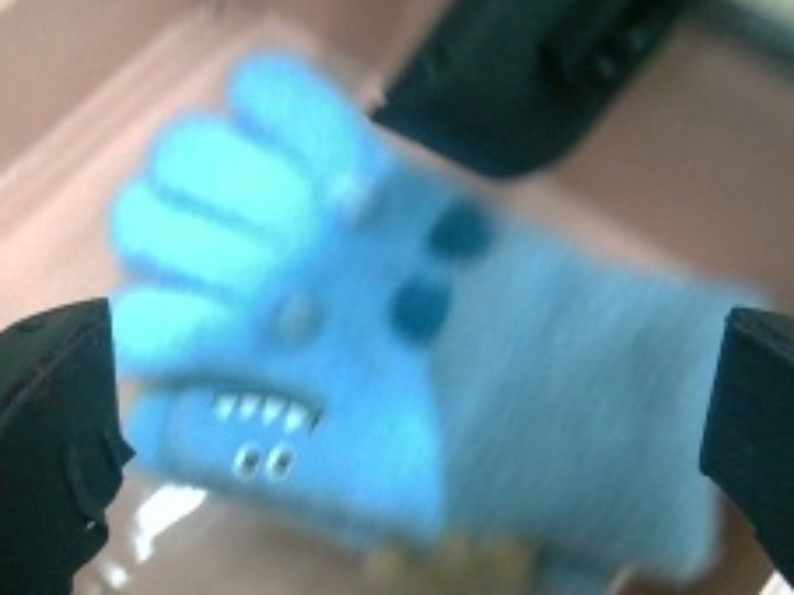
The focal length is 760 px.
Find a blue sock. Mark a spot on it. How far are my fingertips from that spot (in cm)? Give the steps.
Where the fingertips would meet: at (407, 373), depth ~ 11.4 cm
Blue sock: at (428, 383), depth ~ 14.9 cm
Ahead = object depth - fingertip depth = 14.9 - 11.4 = 3.5 cm
Right of the fingertips ~ 0.7 cm
Down from the fingertips ~ 0.4 cm
Straight-line distance = sqrt(ahead**2 + right**2 + down**2) = sqrt(3.5**2 + 0.7**2 + 0.4**2) = 3.6 cm
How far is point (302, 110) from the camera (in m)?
0.166
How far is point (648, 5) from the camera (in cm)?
8.5
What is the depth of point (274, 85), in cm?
16.7
